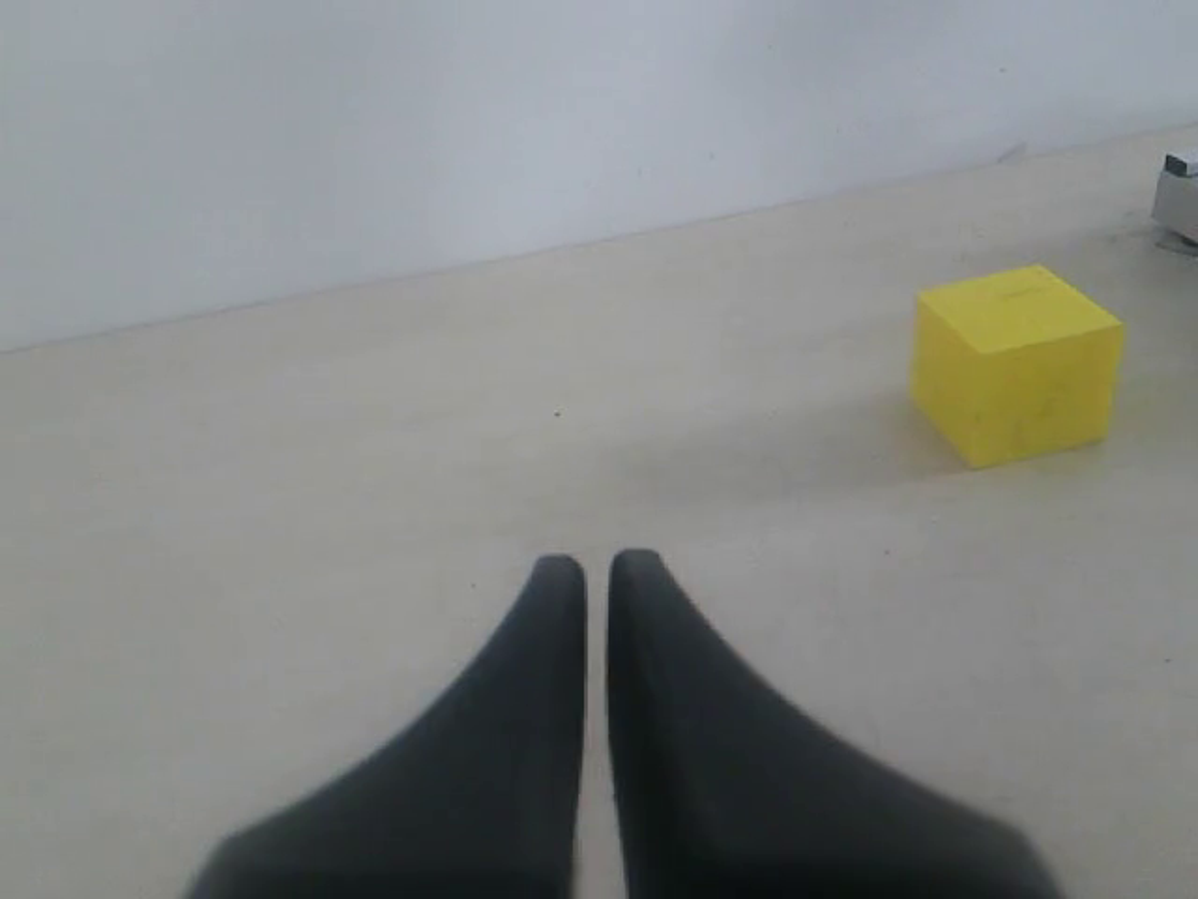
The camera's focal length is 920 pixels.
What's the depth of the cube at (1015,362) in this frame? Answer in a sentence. The distance between the lens and the cube at (1015,362) is 14.4 in.
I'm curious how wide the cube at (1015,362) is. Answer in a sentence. From the image, the width of the cube at (1015,362) is estimated at 3.6 in.
